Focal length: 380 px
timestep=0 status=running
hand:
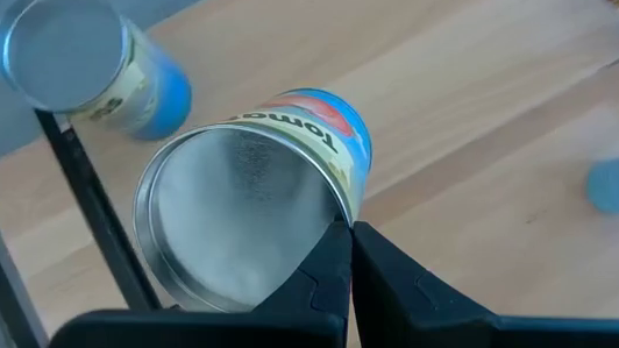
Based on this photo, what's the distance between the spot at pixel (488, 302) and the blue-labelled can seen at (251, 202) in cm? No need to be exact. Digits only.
38
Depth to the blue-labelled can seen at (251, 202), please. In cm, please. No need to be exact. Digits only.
13
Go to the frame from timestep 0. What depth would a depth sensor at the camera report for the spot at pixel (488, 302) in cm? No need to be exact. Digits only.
41
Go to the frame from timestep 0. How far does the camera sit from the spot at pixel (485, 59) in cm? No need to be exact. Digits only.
28
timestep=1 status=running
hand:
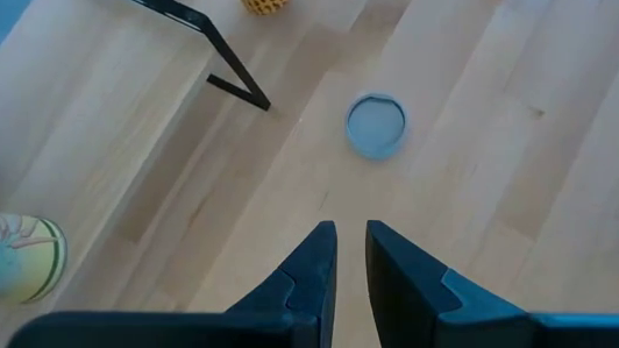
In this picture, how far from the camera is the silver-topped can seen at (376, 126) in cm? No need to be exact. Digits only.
40
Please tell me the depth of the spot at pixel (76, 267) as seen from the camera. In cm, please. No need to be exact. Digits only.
29
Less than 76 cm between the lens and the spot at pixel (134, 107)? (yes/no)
Yes.
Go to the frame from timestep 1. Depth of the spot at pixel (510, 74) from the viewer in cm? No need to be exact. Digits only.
41
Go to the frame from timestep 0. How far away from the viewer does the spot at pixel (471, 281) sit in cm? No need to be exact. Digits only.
41
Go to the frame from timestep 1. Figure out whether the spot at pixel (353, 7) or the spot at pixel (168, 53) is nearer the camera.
spot at pixel (168, 53)
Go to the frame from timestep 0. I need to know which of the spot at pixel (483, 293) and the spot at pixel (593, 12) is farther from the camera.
spot at pixel (483, 293)
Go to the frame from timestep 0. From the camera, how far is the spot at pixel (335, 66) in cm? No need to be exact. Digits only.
28
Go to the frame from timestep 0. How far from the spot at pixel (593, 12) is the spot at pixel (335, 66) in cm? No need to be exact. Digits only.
20
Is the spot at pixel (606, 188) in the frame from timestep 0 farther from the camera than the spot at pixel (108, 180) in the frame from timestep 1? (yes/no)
Yes.
